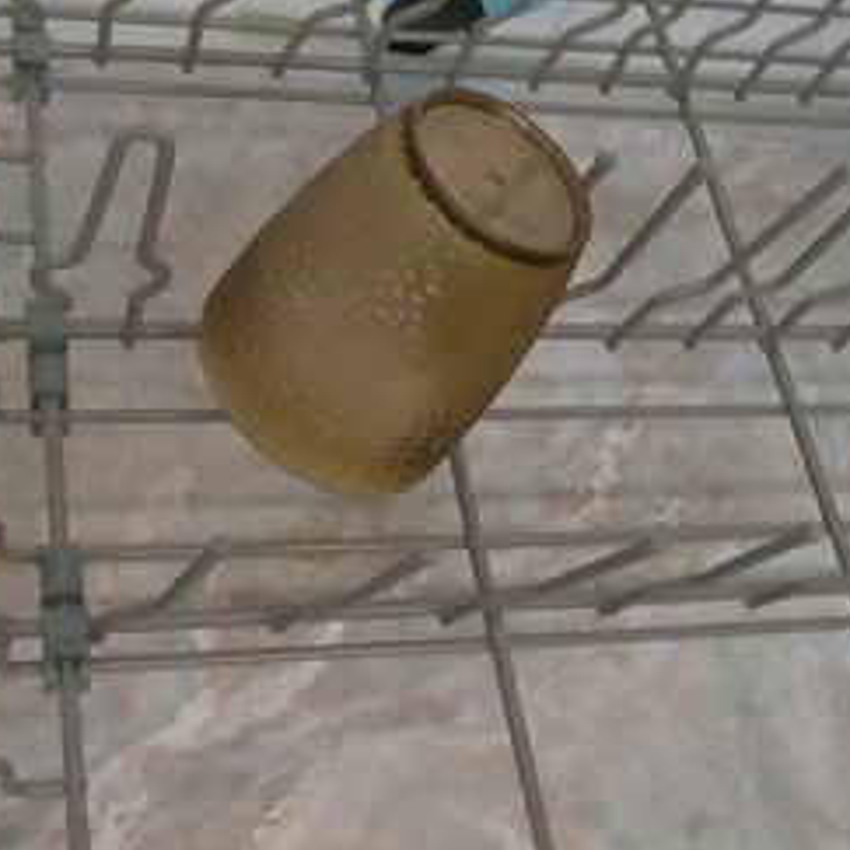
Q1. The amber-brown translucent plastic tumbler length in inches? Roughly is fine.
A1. 4 inches

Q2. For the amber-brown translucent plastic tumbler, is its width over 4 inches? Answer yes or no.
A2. no

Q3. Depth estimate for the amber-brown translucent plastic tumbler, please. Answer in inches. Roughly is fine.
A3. 12 inches

